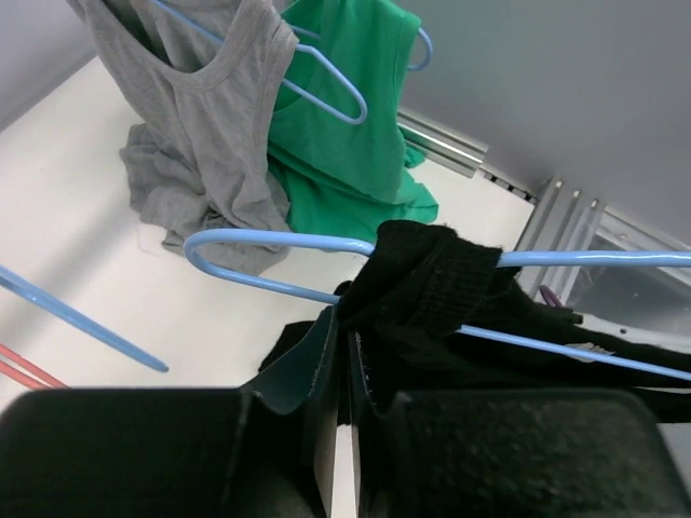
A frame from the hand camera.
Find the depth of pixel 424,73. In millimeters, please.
592 mm from the camera.
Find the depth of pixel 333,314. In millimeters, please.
The camera is 132 mm from pixel 333,314.
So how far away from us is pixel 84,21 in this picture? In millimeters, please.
Around 372 mm.
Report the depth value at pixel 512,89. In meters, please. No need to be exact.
0.55 m from the camera.
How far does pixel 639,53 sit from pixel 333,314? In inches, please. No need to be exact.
approx 20 in
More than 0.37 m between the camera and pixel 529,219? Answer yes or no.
Yes.
